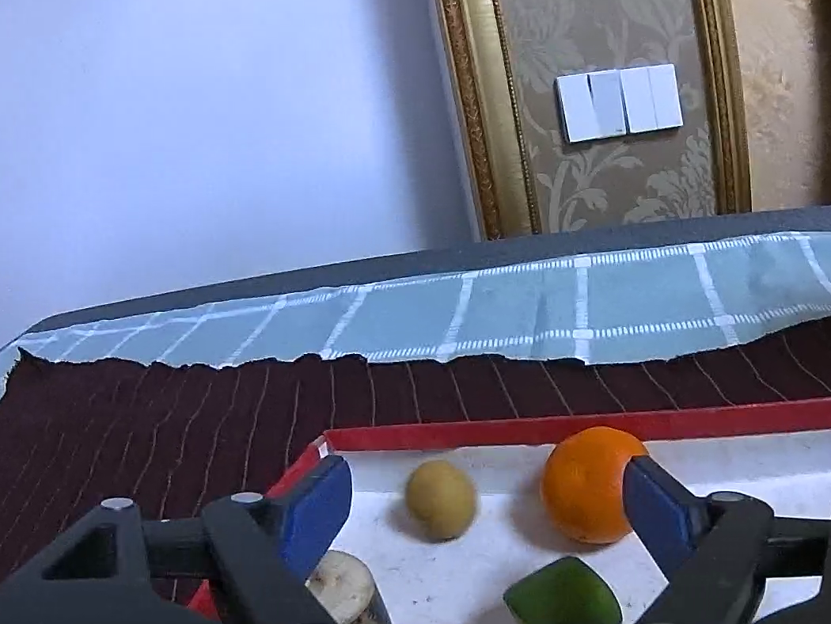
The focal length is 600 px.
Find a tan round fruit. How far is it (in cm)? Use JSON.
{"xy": [438, 488], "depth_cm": 22.1}
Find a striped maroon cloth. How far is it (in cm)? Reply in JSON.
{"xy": [73, 435], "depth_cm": 34.8}
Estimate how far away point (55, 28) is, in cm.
65.5
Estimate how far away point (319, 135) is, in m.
0.79
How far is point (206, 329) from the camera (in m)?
0.51
